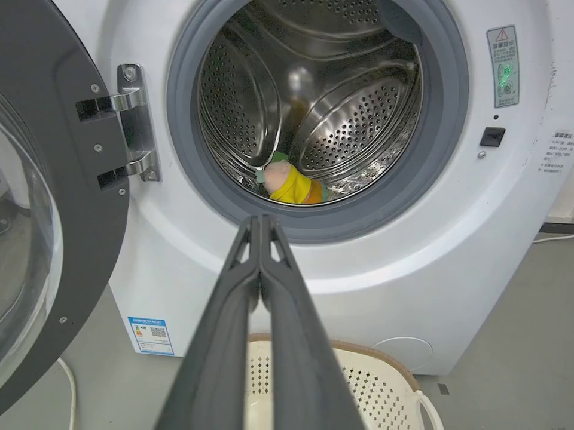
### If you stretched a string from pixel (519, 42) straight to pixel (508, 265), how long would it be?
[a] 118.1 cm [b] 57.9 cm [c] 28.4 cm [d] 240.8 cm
[c]

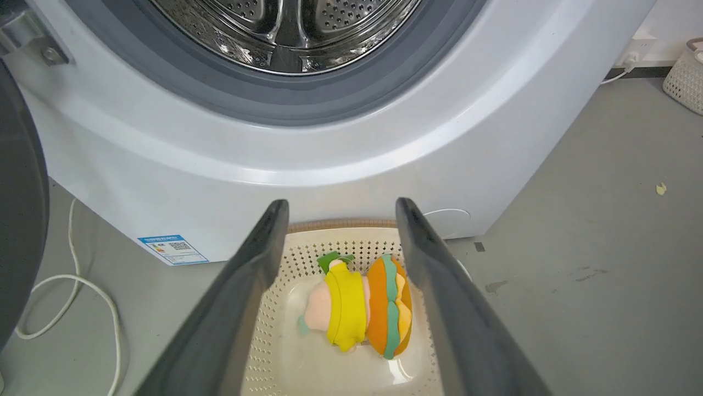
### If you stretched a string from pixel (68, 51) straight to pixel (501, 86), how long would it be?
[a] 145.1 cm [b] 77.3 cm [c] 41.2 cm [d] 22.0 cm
[c]

